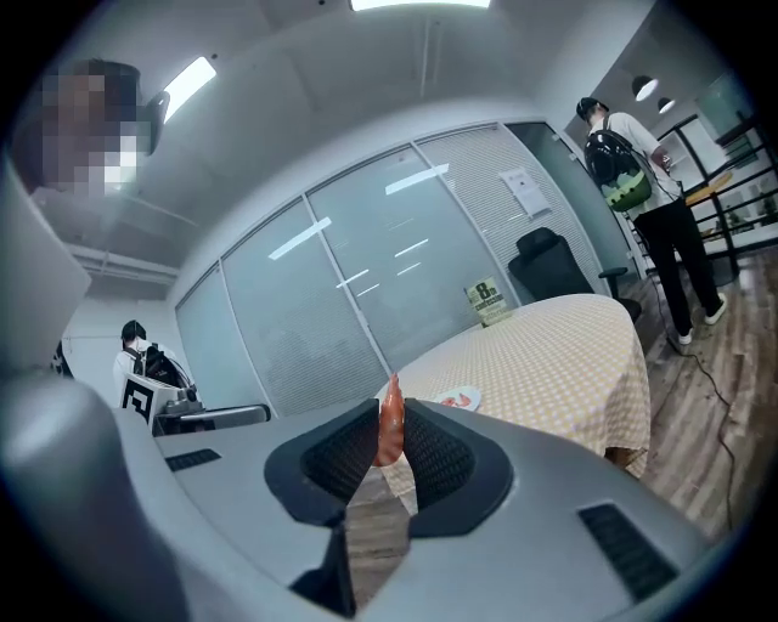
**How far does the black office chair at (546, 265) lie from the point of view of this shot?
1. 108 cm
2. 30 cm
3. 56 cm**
1. 108 cm

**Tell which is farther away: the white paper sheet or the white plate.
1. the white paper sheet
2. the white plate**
1. the white paper sheet

